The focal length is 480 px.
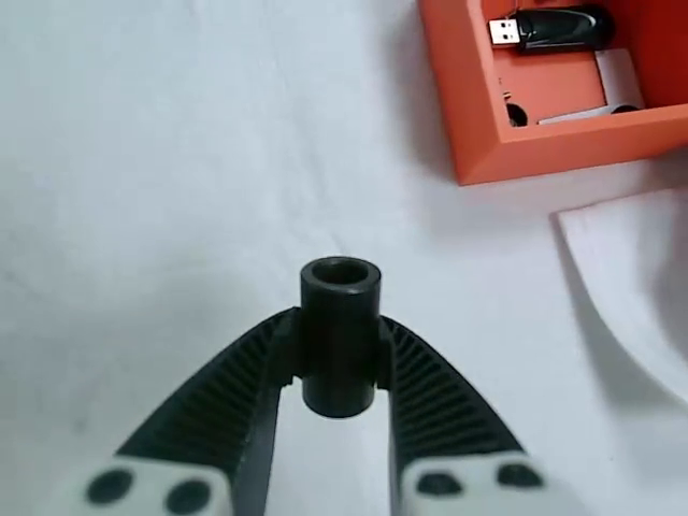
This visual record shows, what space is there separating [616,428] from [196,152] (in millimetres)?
220

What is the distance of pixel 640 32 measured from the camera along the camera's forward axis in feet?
0.748

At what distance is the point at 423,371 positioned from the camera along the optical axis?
4.37 inches

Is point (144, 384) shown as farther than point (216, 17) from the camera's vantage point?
No

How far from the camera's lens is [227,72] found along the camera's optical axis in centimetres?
22.6

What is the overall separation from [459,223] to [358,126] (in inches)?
2.55

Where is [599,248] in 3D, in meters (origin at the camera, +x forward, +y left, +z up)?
(0.223, -0.112, 0.004)

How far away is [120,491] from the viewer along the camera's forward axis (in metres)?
0.072

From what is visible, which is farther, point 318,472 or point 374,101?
point 374,101

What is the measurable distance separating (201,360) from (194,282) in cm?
3.3

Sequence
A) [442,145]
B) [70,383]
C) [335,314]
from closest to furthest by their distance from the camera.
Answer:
[335,314] → [70,383] → [442,145]

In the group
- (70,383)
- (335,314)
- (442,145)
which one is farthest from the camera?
(442,145)

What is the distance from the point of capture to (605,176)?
231 millimetres

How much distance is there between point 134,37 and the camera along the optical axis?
226mm

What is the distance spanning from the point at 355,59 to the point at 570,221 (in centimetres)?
12.6

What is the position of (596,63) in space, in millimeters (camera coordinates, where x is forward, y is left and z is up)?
(237, -118, 95)

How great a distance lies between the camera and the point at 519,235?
22.2 cm

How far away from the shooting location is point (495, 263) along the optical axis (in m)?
0.218

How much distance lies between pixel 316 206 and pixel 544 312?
112mm

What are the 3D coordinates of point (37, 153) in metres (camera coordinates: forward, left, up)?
(0.212, 0.138, 0.046)

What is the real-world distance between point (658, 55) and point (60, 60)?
27.2cm

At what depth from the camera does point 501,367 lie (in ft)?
0.689
